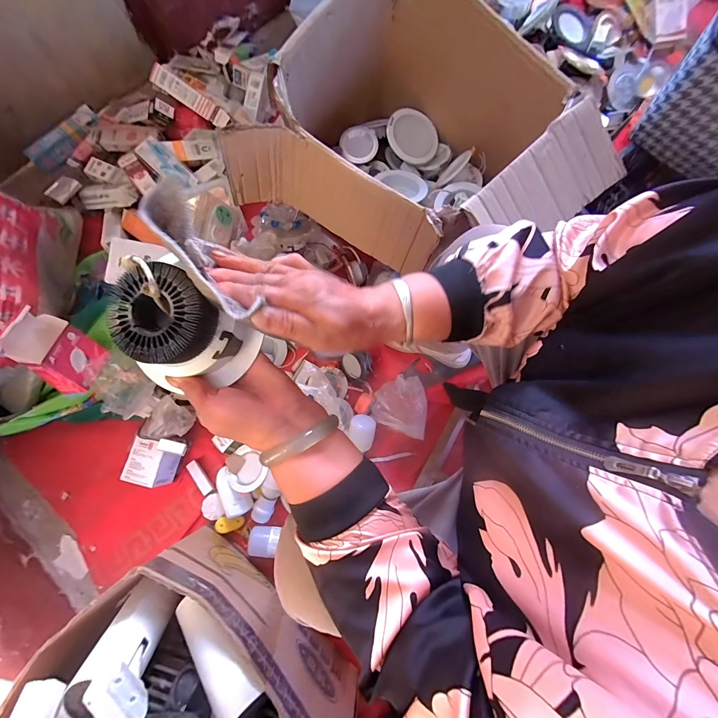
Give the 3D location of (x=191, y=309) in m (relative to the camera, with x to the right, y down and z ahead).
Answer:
(-0.126, -0.037, 0.248)

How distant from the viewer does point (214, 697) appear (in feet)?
1.487

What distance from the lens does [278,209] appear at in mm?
758

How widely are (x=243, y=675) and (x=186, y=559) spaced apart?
188 mm

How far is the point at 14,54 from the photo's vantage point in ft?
2.891

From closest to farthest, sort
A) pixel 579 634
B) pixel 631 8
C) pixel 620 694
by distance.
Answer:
pixel 620 694, pixel 579 634, pixel 631 8

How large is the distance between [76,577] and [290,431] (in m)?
0.831

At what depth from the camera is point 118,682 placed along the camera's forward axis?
0.376 m

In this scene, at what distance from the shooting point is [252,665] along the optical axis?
45.8cm

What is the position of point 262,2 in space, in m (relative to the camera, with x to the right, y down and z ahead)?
(-0.319, -1.177, 1.082)

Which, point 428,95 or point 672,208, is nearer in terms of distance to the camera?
point 672,208

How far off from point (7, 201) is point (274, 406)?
2.791 feet

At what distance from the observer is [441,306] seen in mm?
292

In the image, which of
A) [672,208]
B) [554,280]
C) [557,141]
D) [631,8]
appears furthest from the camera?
[631,8]

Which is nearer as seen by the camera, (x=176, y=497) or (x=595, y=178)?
(x=595, y=178)

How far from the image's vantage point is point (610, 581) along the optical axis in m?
0.167

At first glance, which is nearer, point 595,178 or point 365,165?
point 595,178

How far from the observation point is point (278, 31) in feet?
3.751

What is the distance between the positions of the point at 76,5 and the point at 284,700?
1.621m

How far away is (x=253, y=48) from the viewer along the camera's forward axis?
101.1cm

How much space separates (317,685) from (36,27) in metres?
1.662

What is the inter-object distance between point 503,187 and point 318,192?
1.104 ft

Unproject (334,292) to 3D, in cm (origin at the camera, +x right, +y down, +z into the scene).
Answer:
(-2.0, -5.3, 26.1)
